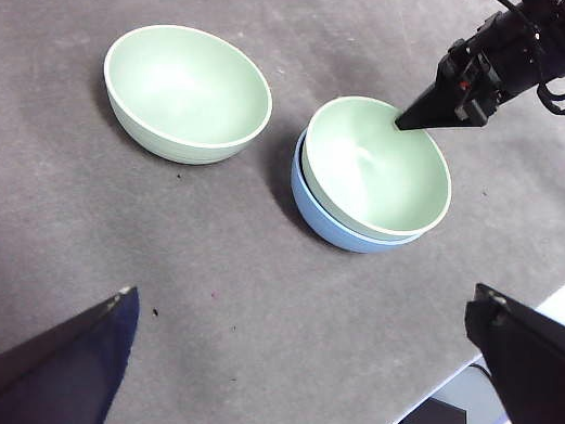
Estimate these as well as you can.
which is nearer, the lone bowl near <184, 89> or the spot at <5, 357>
The spot at <5, 357>
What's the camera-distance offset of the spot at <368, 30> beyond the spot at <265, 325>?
Approx. 29 centimetres
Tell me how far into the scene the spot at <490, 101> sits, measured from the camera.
Approx. 41 centimetres
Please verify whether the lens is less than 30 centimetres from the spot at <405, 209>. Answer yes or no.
No
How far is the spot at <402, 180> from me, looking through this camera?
Approx. 47 centimetres
